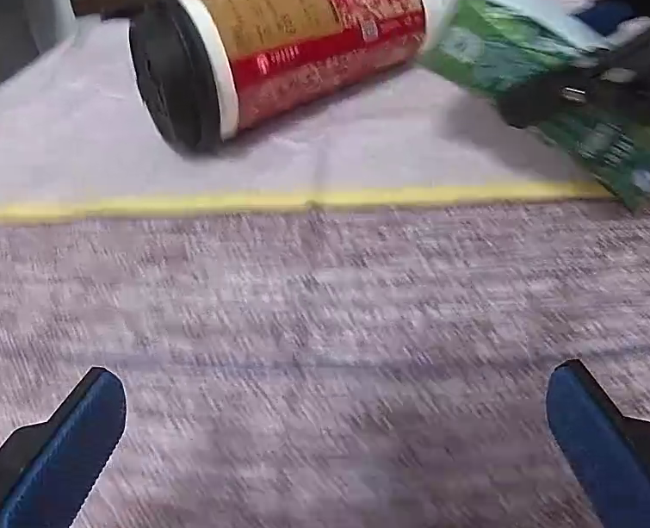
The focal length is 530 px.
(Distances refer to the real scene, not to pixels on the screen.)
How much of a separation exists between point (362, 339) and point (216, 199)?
0.354ft

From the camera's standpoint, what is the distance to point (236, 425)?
0.174 metres

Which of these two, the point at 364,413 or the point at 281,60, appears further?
the point at 281,60

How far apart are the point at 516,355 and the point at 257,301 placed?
10.2 centimetres

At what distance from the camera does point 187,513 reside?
15.4 cm

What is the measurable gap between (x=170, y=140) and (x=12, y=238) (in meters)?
0.105

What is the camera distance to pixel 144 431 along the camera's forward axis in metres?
0.176

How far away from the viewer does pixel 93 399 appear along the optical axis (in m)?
0.098

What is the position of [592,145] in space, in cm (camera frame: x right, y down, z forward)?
(11.6, -4.9, 20.4)

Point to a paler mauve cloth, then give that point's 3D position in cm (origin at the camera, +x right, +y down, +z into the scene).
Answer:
(58, 140), at (-17.5, -7.8, 30.9)

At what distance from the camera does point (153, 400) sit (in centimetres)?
18.4

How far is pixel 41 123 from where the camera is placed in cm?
32.9

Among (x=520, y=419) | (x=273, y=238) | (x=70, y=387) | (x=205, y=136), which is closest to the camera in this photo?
(x=520, y=419)

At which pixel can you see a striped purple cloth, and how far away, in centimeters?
(334,330), 19.7 centimeters

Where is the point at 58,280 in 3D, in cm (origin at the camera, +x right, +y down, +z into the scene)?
(-12.6, 1.0, 23.0)

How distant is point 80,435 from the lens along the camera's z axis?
9.1 cm

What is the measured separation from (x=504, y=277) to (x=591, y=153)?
0.069 meters

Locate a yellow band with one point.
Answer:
[248, 201]

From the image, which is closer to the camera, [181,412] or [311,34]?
[181,412]

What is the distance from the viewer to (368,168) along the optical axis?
0.841 ft
